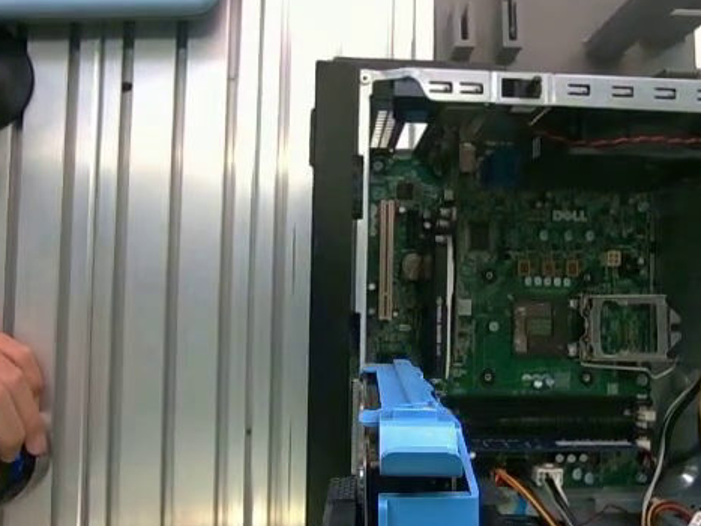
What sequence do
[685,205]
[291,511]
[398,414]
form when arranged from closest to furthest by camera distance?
1. [398,414]
2. [685,205]
3. [291,511]

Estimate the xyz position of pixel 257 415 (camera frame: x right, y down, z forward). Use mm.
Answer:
(-69, 114, 447)

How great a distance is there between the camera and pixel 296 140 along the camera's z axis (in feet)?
1.514

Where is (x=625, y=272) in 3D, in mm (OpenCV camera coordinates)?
(206, 7, 438)

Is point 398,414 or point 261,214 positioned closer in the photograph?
point 398,414

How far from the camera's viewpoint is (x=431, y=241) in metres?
0.380

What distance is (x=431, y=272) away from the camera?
37.3cm

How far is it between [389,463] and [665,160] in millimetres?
270

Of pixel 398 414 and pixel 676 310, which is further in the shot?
pixel 676 310

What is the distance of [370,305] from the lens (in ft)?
1.395

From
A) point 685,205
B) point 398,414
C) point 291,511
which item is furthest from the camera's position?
point 291,511

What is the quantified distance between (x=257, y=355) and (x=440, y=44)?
27.6 cm

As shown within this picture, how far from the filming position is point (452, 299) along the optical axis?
36.6cm

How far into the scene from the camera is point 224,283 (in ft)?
1.485

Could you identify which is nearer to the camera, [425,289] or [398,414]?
[398,414]

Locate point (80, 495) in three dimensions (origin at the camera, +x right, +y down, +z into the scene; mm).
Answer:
(-199, 171, 440)

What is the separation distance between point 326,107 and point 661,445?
34.9cm

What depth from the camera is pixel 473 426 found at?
0.422 m

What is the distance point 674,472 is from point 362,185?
0.346 metres

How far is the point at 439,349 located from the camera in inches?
14.31

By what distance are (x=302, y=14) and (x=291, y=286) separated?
0.695 feet

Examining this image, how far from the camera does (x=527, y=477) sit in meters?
0.412

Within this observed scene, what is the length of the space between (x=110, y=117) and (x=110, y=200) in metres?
0.063
